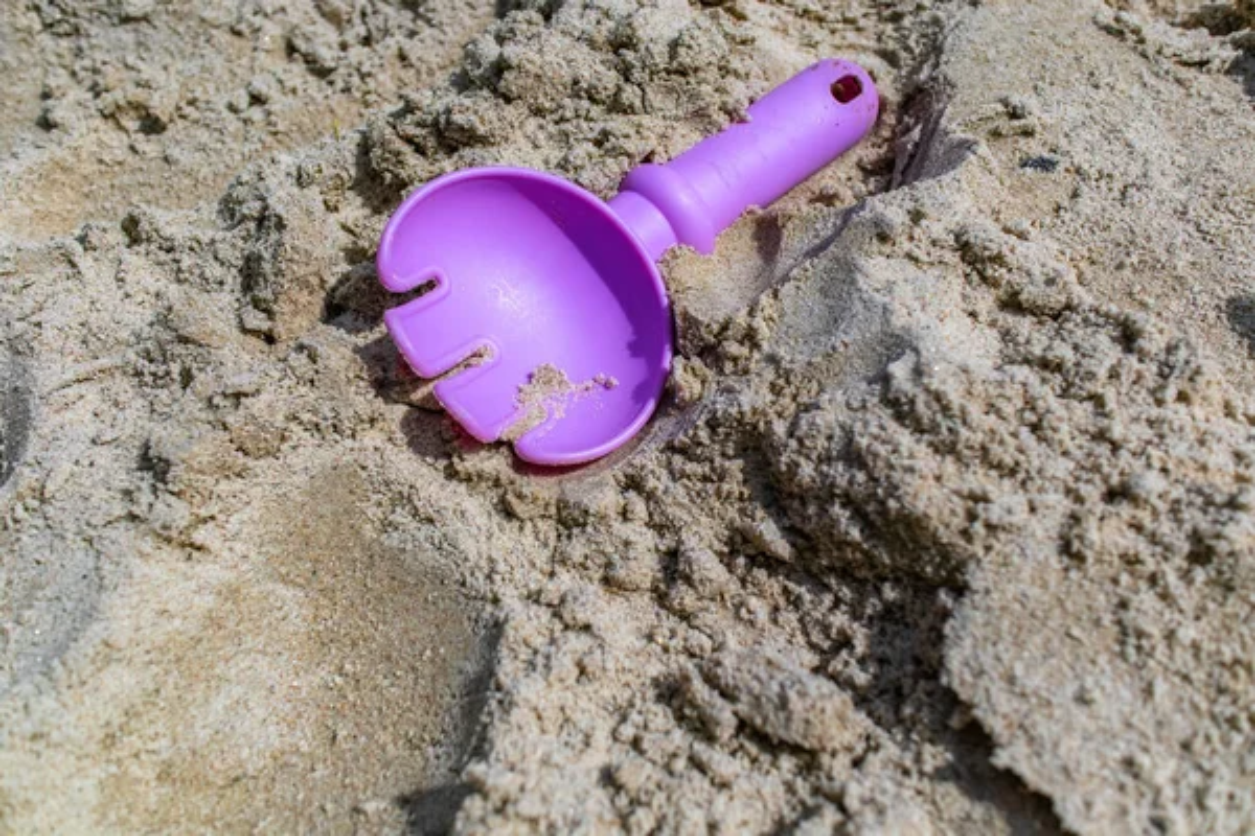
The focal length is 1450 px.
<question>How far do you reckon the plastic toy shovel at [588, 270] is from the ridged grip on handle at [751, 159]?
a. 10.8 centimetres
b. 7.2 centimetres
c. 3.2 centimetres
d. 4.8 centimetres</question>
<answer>b. 7.2 centimetres</answer>
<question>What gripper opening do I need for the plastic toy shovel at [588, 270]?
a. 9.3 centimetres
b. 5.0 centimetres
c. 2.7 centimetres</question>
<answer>a. 9.3 centimetres</answer>
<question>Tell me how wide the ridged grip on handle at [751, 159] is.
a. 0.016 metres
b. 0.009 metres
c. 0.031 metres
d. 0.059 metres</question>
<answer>c. 0.031 metres</answer>
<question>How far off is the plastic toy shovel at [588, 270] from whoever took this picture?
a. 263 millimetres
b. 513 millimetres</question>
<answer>b. 513 millimetres</answer>
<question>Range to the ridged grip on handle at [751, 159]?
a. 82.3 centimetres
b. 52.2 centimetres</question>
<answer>b. 52.2 centimetres</answer>
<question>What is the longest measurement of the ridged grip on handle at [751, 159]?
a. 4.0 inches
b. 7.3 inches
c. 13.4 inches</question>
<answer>a. 4.0 inches</answer>
